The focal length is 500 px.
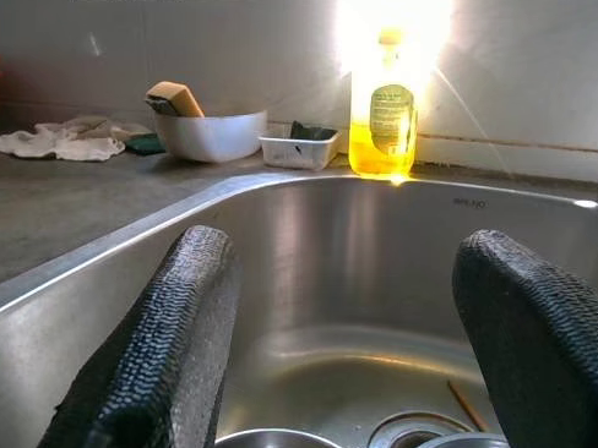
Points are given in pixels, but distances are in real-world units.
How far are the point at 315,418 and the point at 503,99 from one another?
1.210 feet

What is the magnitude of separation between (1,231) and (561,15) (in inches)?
20.60

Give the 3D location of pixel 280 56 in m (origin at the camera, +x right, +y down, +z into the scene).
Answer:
(-0.023, -0.204, 0.595)

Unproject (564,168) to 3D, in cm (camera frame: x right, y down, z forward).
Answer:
(27.2, -5.7, 50.3)

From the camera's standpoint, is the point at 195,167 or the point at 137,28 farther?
the point at 137,28

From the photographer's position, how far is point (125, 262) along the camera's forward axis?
1.137 ft

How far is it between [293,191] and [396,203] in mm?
109

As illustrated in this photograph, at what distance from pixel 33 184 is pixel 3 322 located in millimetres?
268

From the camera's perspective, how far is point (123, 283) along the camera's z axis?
0.345 metres

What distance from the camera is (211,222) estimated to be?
43.1 cm

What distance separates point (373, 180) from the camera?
0.515 m

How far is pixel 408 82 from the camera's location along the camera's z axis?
48.7 cm

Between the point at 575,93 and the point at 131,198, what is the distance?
1.430 feet

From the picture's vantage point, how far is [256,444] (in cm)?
36.0

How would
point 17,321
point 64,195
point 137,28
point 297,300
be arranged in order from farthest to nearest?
point 137,28 → point 297,300 → point 64,195 → point 17,321

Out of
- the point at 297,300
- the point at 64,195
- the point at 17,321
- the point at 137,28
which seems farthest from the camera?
the point at 137,28

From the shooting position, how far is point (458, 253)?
99 mm

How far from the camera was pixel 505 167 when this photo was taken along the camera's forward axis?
0.526 meters

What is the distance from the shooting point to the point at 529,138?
507 mm

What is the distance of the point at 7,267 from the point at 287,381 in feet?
0.931

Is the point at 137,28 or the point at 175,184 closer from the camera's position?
the point at 175,184

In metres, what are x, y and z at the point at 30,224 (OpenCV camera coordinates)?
(-0.207, 0.000, 0.382)

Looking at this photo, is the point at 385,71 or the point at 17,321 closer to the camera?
the point at 17,321
